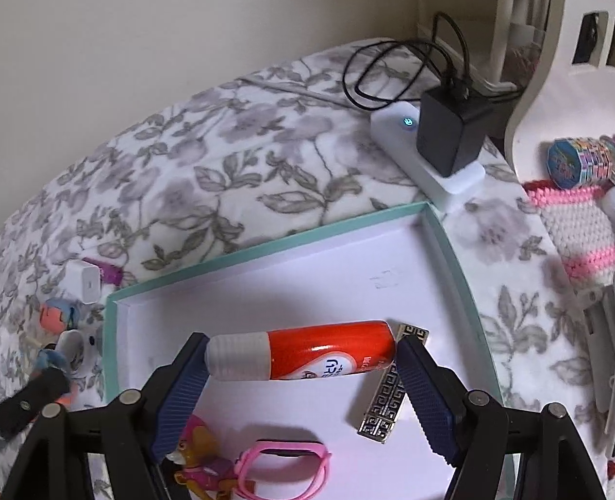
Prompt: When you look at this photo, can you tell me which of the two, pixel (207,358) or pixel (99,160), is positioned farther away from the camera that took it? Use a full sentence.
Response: Of the two, pixel (207,358) and pixel (99,160), the farther is pixel (99,160).

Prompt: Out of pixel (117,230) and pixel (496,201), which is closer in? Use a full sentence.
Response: Between pixel (117,230) and pixel (496,201), the lens is nearest to pixel (496,201).

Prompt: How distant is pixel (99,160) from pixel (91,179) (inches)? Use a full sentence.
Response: Taking depth into account, pixel (91,179) and pixel (99,160) are 1.6 inches apart.

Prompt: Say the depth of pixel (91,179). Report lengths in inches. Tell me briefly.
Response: The distance from the camera to pixel (91,179) is 14.7 inches.

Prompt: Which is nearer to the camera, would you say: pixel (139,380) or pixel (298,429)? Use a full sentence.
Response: When pixel (139,380) and pixel (298,429) are compared by distance to the camera, the closer is pixel (298,429).

